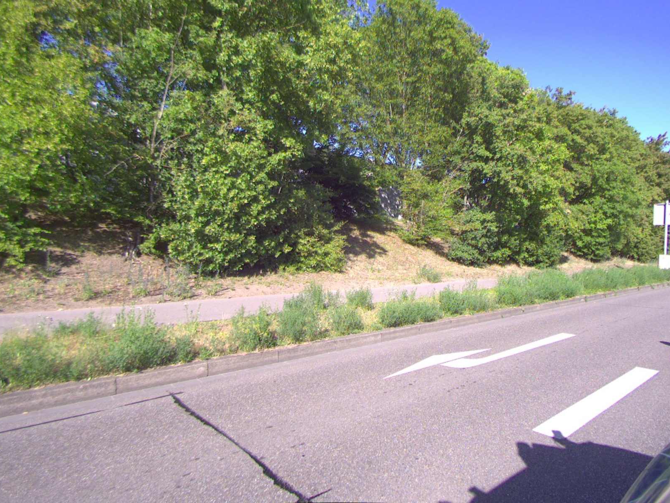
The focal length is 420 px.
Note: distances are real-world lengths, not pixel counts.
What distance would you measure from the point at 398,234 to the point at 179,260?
35.3ft

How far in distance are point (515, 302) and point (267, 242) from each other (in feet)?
21.3

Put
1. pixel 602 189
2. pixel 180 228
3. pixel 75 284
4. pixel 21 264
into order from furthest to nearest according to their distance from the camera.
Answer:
pixel 602 189 > pixel 180 228 > pixel 75 284 > pixel 21 264

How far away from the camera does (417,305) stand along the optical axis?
7.99 metres

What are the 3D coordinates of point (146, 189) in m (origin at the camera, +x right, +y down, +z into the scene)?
(-4.87, -1.54, 10.76)

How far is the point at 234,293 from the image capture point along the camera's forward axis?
9.93m

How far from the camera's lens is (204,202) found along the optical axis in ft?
31.8

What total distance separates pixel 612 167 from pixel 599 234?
175 inches

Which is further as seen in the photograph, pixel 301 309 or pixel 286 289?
pixel 286 289

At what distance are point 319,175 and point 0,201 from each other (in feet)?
33.4

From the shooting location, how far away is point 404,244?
17936 millimetres

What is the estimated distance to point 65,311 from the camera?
730cm

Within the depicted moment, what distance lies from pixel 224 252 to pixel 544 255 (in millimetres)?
17345

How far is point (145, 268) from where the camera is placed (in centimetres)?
1005

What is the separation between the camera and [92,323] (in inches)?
229

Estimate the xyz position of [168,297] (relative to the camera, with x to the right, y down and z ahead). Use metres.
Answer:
(-3.55, 0.95, 8.94)

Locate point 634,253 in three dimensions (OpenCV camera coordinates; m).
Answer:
(26.60, 0.20, 36.68)

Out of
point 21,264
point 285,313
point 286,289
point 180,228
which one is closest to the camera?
point 285,313

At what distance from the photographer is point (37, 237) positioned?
9817mm

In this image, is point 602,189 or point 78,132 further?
point 602,189

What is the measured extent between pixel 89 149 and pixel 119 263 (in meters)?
2.64

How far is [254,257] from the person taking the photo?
36.3ft

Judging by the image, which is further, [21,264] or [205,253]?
[205,253]
